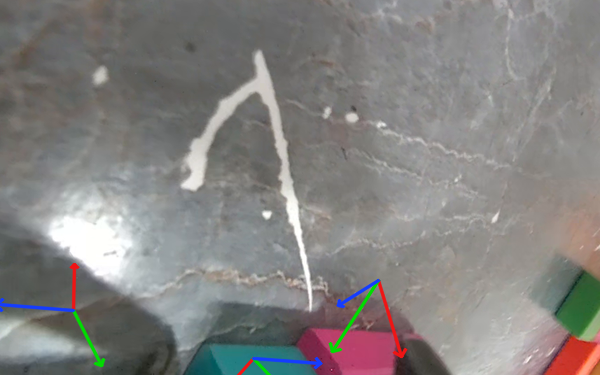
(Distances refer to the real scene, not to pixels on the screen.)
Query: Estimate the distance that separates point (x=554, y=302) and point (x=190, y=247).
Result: 22.7 centimetres.
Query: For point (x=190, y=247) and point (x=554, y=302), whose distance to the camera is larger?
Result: Point (x=554, y=302).
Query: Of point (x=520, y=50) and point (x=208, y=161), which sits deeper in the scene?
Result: Point (x=520, y=50).
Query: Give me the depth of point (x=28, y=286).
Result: 7.3 centimetres.
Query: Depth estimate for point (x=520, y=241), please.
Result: 18.7 centimetres.
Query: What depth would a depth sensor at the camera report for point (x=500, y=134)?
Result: 13.5 centimetres.
